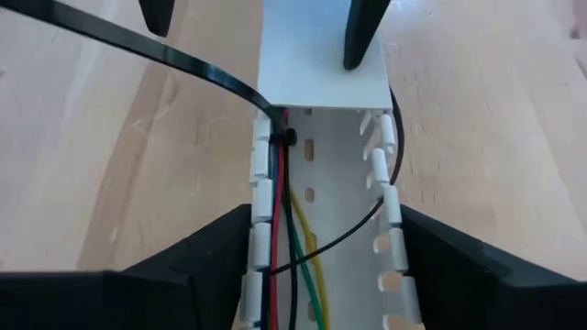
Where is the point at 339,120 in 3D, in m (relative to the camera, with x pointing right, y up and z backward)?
(0.025, 0.027, -0.172)

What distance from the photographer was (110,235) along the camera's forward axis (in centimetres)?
14.9

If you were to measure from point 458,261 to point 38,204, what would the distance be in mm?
188

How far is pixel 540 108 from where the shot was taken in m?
0.19

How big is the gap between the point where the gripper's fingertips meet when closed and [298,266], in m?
0.04

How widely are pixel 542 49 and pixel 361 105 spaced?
0.19 metres

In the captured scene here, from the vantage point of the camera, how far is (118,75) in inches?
7.46

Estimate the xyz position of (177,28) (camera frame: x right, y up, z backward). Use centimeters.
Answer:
(-8.2, 9.6, -20.3)

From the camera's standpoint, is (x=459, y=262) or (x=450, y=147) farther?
(x=450, y=147)

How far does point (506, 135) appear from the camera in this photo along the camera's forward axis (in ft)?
0.59

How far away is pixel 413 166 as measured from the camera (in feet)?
0.55

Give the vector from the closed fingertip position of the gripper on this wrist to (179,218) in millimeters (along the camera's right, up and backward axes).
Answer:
(-71, -8, -46)

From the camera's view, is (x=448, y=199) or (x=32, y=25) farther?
(x=32, y=25)

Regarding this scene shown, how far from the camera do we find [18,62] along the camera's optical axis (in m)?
0.19

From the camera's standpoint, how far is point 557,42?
0.22m

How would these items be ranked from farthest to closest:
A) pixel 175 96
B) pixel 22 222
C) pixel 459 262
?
pixel 175 96, pixel 22 222, pixel 459 262

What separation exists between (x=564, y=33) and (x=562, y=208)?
154mm

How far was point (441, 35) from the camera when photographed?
8.41 inches

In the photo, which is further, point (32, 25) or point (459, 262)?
point (32, 25)

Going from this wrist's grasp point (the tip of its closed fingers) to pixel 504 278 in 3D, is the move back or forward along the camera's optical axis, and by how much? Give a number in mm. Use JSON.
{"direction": "back", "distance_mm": 52}

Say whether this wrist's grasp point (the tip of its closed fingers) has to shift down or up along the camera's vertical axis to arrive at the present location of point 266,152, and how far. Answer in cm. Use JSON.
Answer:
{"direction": "up", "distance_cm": 2.5}

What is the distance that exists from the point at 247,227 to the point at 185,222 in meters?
0.08

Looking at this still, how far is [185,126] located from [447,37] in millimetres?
192

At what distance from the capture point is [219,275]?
0.07 m

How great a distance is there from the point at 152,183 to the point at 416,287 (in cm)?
13.9

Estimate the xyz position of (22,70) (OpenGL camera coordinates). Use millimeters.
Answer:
(-171, 61, -184)

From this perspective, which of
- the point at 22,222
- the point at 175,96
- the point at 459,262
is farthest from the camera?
the point at 175,96
